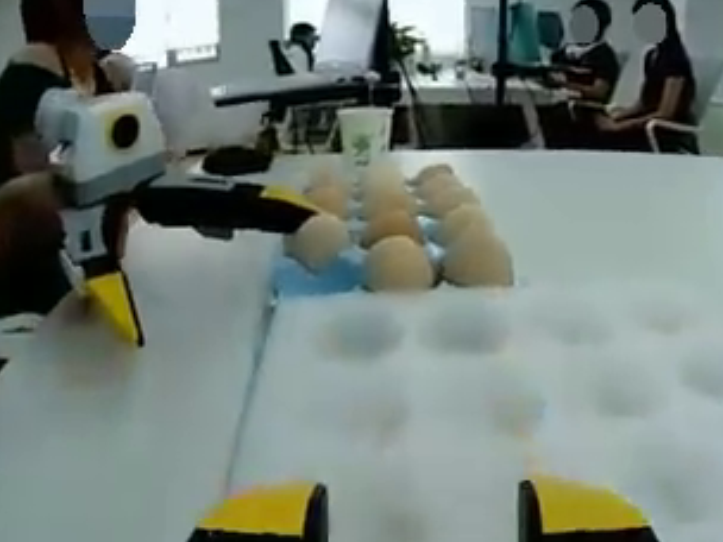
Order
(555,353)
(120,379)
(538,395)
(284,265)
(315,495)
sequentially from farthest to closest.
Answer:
(284,265)
(120,379)
(555,353)
(538,395)
(315,495)

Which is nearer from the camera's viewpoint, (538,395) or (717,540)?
(717,540)

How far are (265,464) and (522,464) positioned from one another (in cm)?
8.6

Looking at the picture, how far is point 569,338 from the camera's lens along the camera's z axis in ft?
0.708

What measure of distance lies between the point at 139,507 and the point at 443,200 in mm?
279

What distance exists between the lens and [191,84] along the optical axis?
4348mm

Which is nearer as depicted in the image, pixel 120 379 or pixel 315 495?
pixel 315 495

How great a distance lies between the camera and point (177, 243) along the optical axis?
0.441m

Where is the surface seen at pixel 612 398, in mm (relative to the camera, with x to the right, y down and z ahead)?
(97, 51, 176)

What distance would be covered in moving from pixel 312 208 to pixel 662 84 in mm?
2181

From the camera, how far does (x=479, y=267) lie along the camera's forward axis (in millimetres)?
270

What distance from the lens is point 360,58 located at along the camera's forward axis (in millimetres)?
771

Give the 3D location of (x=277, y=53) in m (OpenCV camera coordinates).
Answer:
(-0.443, -1.075, 2.328)

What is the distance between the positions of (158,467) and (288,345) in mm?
82

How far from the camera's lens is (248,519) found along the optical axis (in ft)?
0.283

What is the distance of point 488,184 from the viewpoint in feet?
1.911

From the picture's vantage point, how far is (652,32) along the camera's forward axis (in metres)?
1.777

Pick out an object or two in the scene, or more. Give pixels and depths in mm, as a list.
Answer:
- cup (365, 134): 605 mm
- large white table (82, 448): 203 mm
- dimpled white tray (652, 424): 160 mm
- egg tray (291, 272): 302 mm
